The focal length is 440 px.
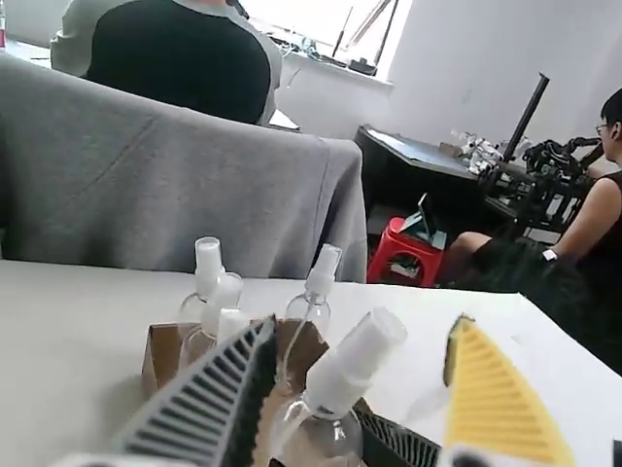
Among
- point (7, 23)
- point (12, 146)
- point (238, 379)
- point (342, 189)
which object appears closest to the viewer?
point (238, 379)

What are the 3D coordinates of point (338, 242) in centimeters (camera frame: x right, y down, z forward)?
(4.1, 1.2, 67.9)

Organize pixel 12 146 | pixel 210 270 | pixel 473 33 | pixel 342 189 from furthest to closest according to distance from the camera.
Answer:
pixel 473 33 > pixel 342 189 > pixel 12 146 > pixel 210 270

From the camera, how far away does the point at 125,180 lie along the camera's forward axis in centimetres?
52.5

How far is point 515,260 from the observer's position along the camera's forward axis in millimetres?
1691

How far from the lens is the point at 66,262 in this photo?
55.4cm

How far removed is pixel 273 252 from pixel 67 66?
2.176 feet

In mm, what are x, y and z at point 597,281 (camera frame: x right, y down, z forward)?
(1001, 164, 1547)

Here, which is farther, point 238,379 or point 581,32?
point 581,32

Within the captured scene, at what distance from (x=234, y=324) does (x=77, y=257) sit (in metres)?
0.389

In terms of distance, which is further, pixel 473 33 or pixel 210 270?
pixel 473 33

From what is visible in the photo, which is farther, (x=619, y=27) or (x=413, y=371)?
(x=619, y=27)

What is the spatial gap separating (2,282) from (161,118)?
24.9 centimetres

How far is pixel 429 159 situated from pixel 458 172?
152mm

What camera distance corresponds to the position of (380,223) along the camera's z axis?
249.2cm

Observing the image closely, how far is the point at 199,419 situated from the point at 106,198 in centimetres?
50.3

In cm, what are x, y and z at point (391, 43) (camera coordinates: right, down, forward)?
(41.1, -99.9, 230.0)

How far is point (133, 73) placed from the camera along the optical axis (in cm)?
86.4

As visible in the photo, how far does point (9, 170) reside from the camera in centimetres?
49.3

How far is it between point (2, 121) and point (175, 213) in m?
0.204

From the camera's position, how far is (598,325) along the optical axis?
154.8 centimetres

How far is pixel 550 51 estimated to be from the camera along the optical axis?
250.7 centimetres

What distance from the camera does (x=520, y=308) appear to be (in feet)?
2.435
